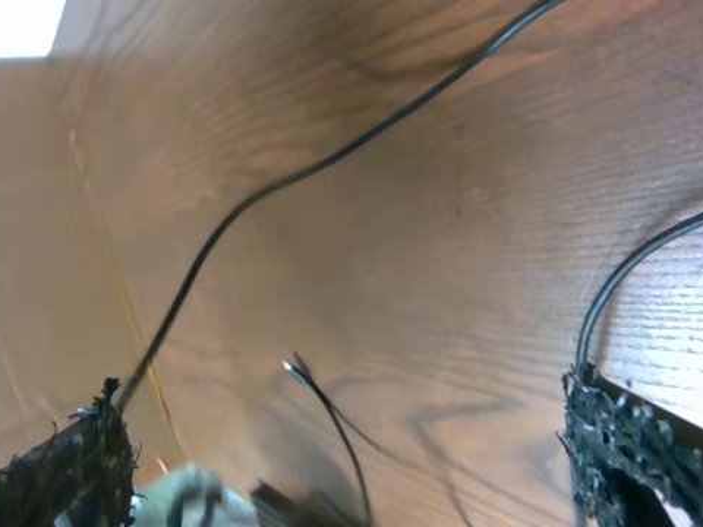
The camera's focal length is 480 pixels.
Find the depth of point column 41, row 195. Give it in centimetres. Looks like 78.8 centimetres.
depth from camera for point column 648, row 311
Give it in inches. Looks like 8.5 inches.
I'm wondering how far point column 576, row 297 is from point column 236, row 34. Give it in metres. roughly 0.325 metres
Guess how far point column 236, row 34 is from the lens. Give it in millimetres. Estimated at 384 millimetres.
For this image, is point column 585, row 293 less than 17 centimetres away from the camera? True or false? False.
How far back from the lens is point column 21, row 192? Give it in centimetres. I'd say 77.1 centimetres.
